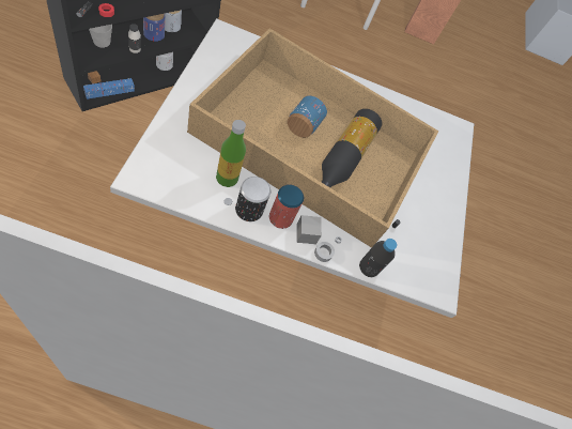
- What is the depth value of the jar seen at column 307, row 117?
- 1.38 m
- I'd like the distance from the camera to the can seen at column 286, row 207.
- 1.19 m
- Okay, pixel column 192, row 132 versus pixel column 140, row 110: which one's closer to the camera?
- pixel column 192, row 132
